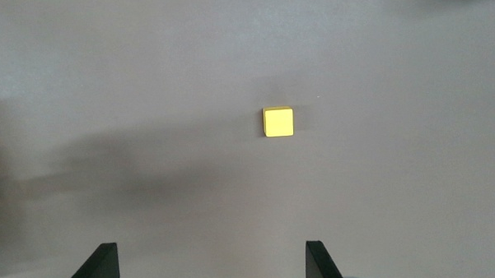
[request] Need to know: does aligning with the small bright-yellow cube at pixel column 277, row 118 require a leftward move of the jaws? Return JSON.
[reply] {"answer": false}
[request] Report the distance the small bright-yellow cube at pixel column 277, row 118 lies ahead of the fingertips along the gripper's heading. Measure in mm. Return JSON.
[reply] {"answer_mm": 424}
